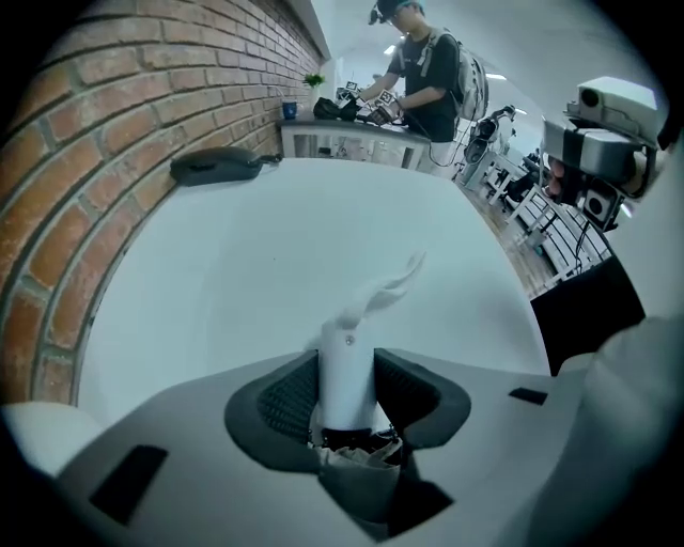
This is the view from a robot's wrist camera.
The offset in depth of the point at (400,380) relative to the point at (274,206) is -0.12 meters.
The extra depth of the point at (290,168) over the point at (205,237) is 0.10 meters.
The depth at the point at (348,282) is 0.15 meters.
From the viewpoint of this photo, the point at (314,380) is 0.09 meters away.
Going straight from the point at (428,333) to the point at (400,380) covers 0.07 meters.
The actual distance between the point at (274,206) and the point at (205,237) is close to 0.09 meters.
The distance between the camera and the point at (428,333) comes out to 0.13 meters.
